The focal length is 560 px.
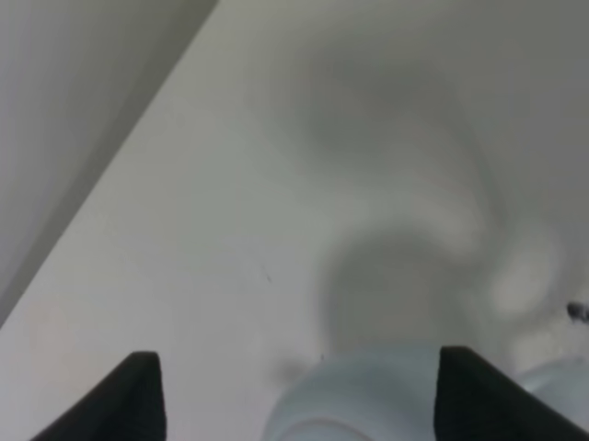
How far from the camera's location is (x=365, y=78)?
21.7cm

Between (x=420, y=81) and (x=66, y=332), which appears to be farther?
(x=66, y=332)

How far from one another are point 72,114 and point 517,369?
0.298 m

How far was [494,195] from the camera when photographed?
7.50 inches

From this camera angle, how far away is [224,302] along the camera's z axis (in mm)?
269

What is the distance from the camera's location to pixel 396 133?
0.691 feet

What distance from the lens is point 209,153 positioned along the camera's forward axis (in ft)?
0.889

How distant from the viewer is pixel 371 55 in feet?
0.707

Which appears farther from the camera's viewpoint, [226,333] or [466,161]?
[226,333]

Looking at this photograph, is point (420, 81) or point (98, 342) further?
point (98, 342)

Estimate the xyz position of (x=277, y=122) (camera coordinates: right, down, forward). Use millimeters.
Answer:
(-7, -42, 245)

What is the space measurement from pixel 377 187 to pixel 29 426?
1.040 feet

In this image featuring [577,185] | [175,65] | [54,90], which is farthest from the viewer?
[54,90]

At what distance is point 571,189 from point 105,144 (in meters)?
0.289

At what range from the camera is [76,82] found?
34.4 cm

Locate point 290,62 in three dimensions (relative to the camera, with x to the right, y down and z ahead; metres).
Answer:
(-0.001, -0.066, 0.239)

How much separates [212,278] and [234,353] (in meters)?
0.037

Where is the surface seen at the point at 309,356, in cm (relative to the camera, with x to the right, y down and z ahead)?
(0.7, 5.9, 24.0)

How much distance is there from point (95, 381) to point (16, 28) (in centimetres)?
21.0

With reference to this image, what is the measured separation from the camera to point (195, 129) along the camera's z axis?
0.276m

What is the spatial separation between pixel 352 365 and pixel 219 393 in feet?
0.262

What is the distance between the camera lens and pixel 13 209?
40.2 centimetres

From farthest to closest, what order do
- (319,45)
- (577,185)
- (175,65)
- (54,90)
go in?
1. (54,90)
2. (175,65)
3. (319,45)
4. (577,185)
